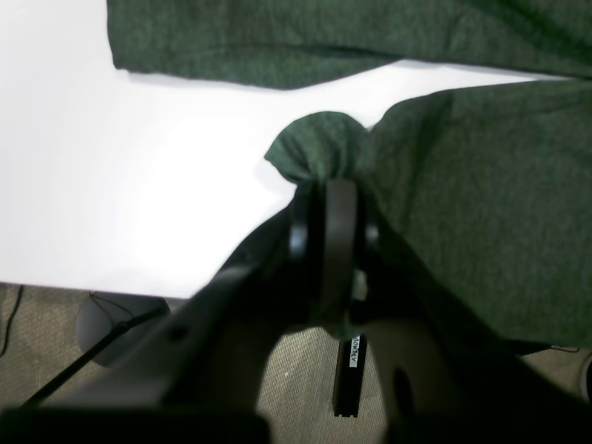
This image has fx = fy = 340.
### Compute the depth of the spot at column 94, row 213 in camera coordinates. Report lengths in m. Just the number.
0.138

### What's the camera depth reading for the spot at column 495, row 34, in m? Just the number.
0.126

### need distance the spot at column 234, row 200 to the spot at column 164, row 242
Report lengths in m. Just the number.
0.032

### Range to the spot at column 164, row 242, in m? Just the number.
0.138

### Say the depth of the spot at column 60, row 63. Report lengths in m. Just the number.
0.134

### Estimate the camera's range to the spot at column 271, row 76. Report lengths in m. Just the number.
0.131

